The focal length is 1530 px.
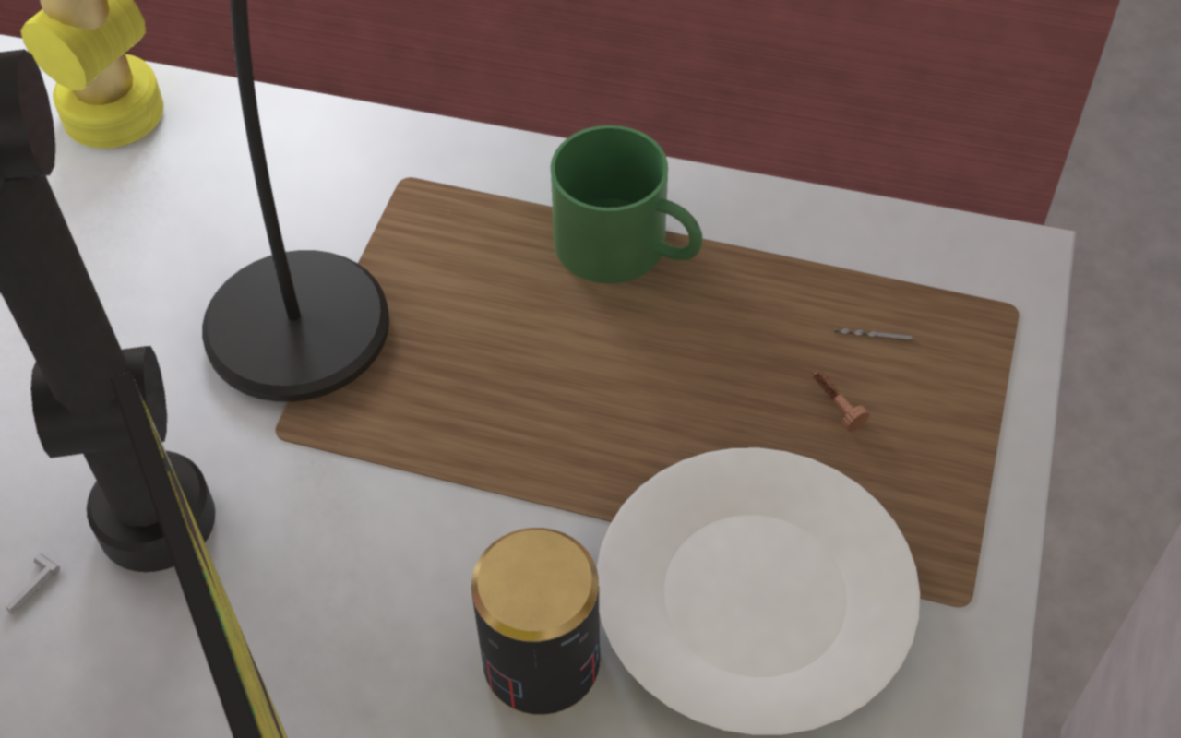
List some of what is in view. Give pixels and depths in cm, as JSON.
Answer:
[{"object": "can", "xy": [538, 620], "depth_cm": 86.7}, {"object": "plate", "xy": [757, 591], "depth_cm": 99.3}]

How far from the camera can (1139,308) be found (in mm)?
2237

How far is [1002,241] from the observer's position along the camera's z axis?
3.859 ft

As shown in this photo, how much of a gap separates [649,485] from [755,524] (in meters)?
0.075

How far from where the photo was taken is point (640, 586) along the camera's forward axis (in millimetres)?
990

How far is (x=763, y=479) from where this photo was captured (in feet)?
3.392

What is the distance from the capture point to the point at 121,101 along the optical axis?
1229 millimetres

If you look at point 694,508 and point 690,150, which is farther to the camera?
point 690,150

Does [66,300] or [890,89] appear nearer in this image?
[66,300]

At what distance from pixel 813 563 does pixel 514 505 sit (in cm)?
20.4

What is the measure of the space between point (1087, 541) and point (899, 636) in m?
1.145

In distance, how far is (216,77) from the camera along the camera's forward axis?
51.01 inches

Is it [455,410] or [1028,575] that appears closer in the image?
[1028,575]

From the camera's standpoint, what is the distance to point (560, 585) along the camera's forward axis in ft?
2.887

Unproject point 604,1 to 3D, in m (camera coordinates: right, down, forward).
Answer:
(0.013, -0.345, 1.435)

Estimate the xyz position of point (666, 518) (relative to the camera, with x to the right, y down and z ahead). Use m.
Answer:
(0.051, 0.100, 1.019)

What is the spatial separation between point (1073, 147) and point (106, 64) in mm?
1693

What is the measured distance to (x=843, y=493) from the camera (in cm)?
102.3
